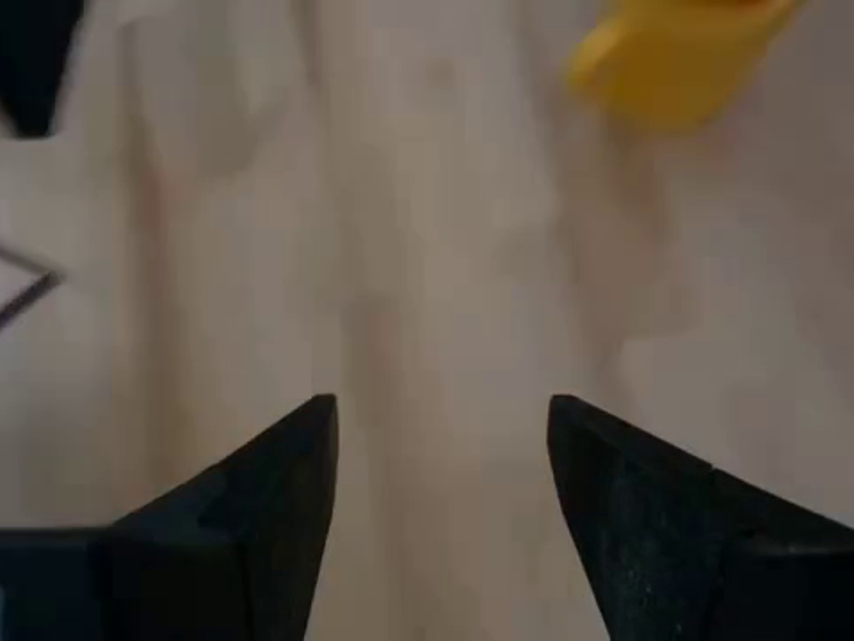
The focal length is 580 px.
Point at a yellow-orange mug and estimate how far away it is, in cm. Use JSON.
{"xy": [664, 63], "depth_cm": 26.8}
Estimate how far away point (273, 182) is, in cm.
36.9
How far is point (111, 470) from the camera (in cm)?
34.6
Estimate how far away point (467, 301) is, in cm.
32.7
